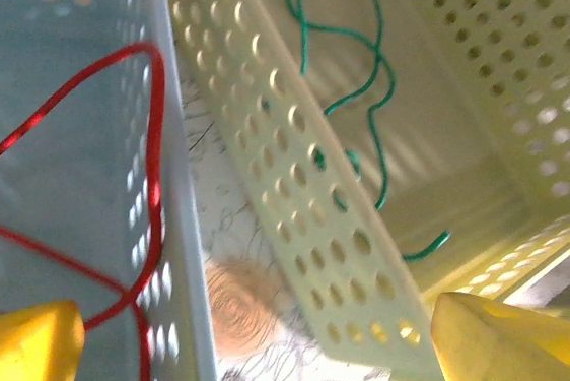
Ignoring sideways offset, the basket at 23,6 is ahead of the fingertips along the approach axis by 12.1 cm.
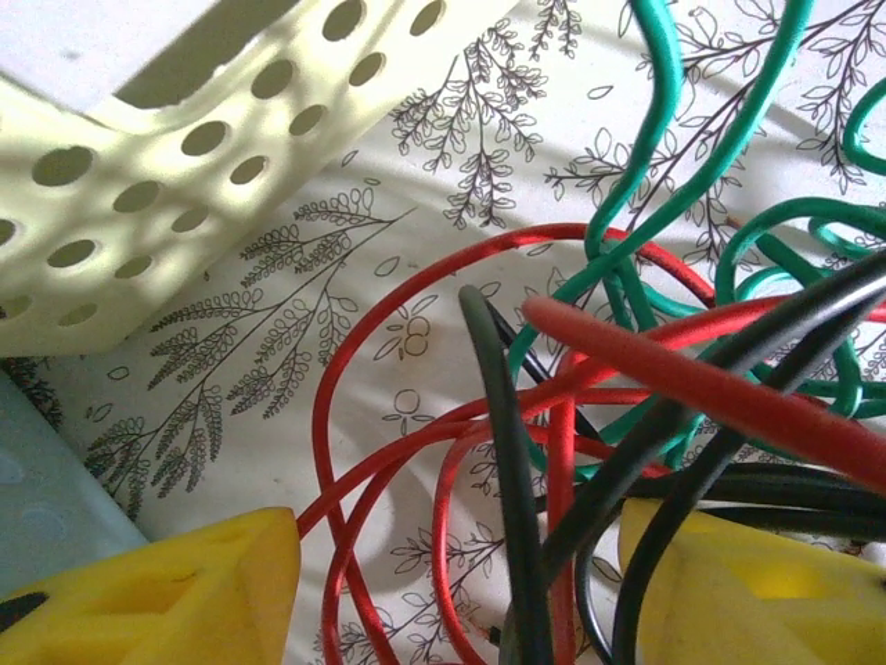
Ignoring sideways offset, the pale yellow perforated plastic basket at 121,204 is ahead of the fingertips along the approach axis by 1.9 cm.
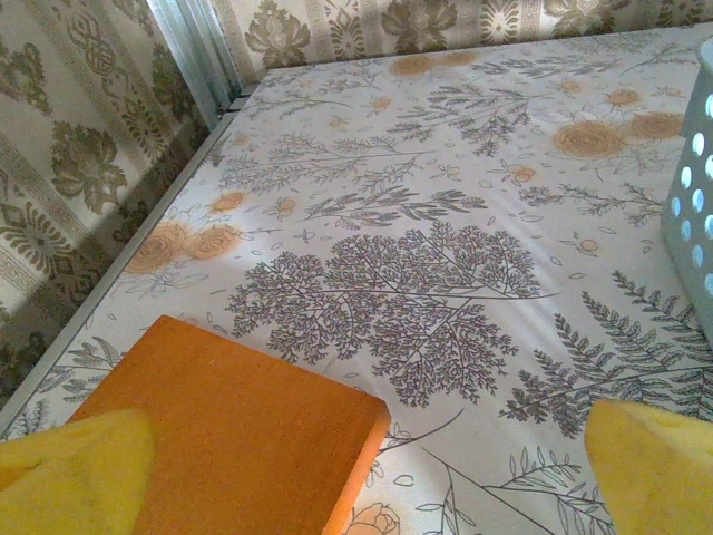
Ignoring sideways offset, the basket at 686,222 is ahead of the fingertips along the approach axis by 9.8 cm.
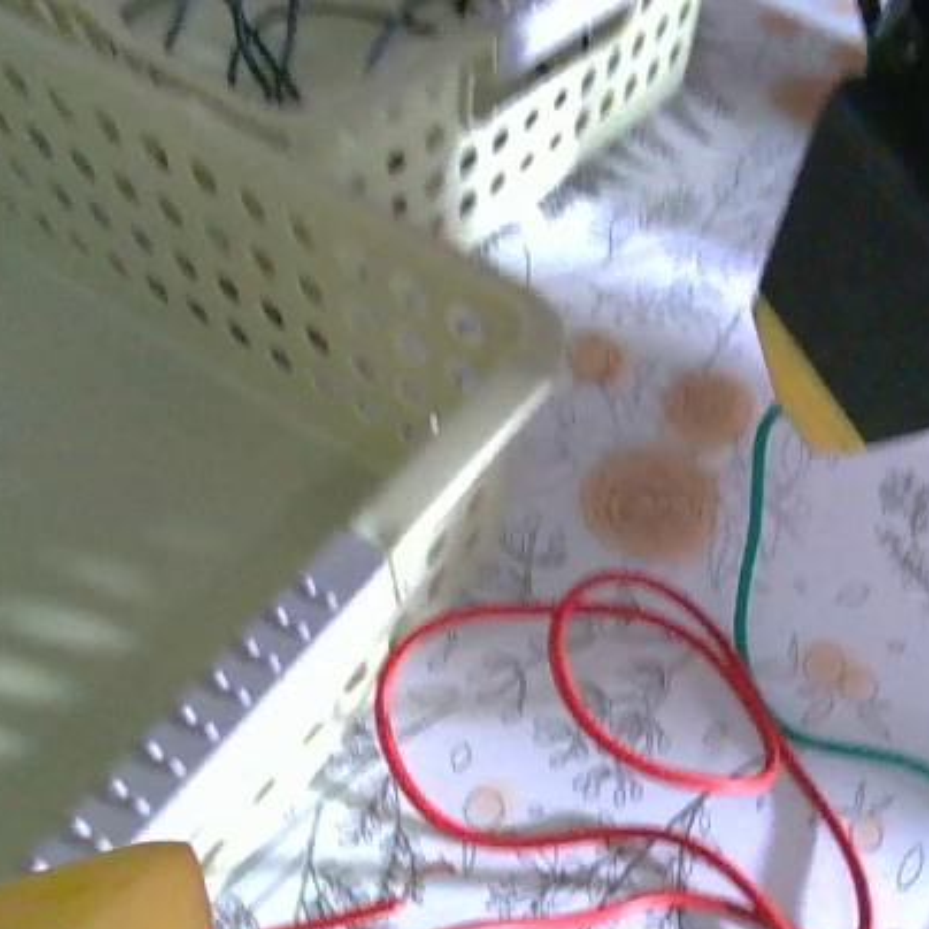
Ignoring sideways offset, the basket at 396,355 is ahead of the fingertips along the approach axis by 13.8 cm.
